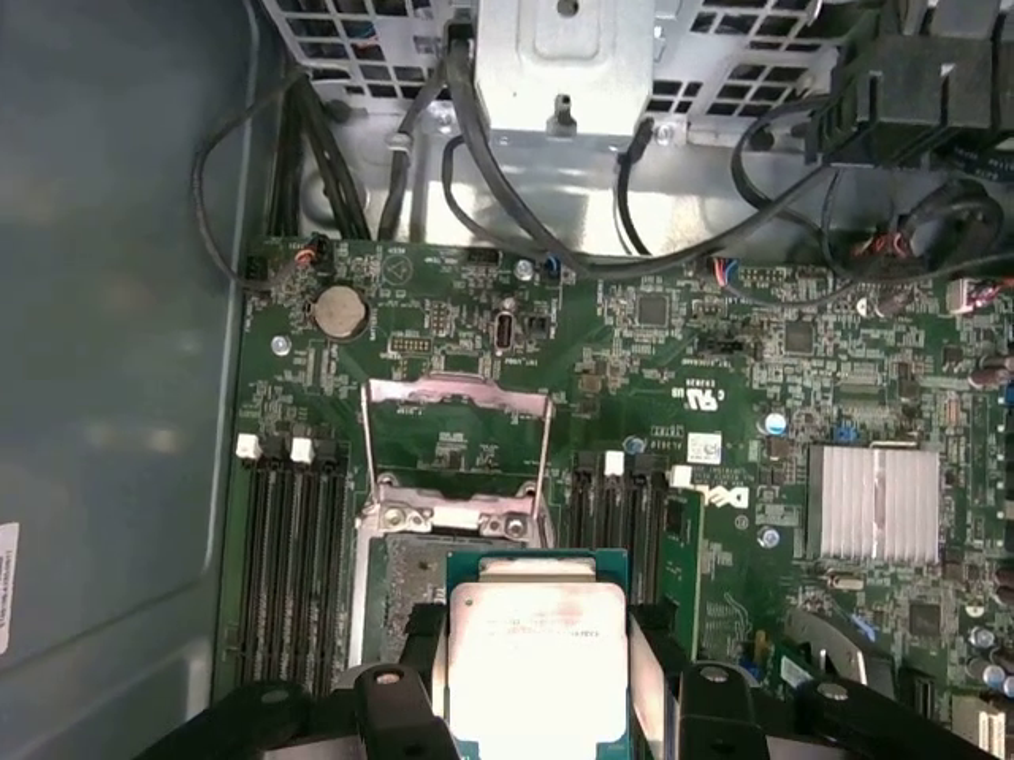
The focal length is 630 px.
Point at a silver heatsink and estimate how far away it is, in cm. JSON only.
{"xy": [875, 497], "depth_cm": 23.0}
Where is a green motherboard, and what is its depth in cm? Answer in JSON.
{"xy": [702, 395], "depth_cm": 24.5}
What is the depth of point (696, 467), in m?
0.244
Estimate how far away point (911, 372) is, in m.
0.244
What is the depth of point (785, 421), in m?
0.236
